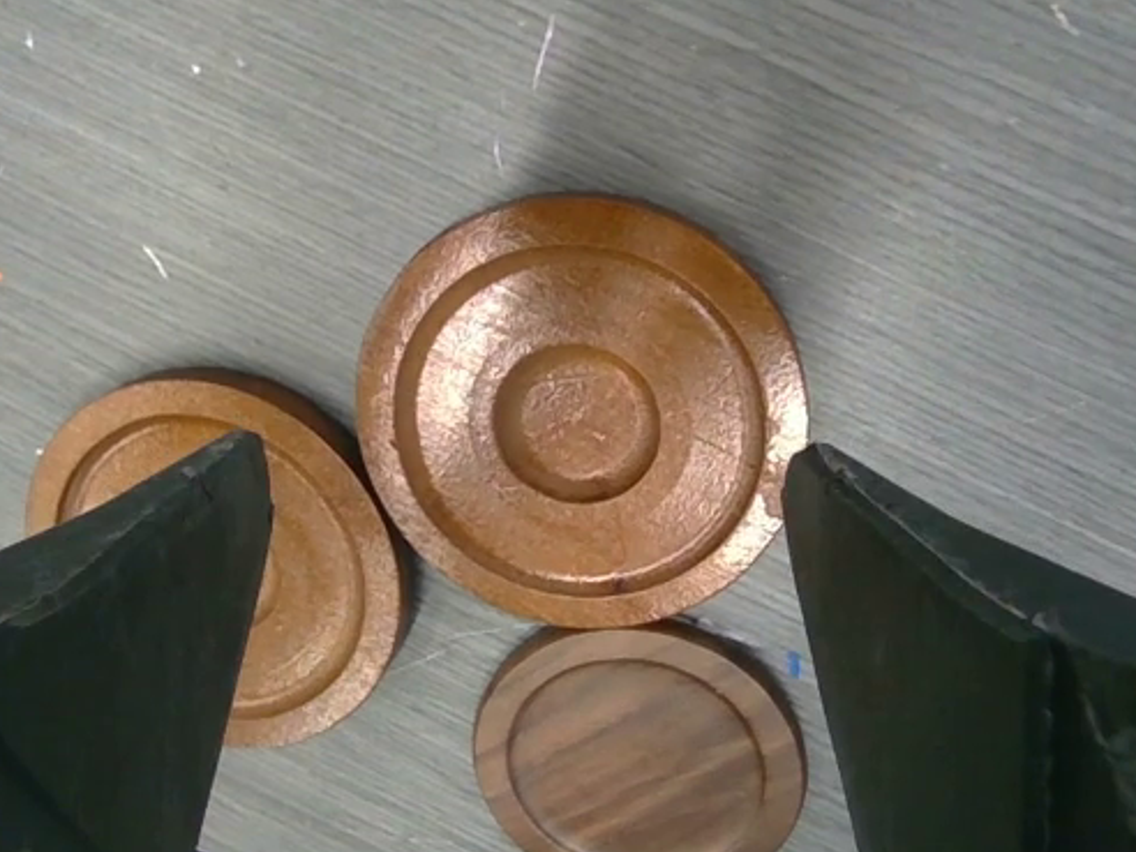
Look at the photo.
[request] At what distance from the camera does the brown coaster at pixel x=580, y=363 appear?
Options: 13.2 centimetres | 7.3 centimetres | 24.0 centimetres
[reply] 24.0 centimetres
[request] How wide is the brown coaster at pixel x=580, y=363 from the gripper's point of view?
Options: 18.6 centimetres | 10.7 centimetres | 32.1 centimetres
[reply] 10.7 centimetres
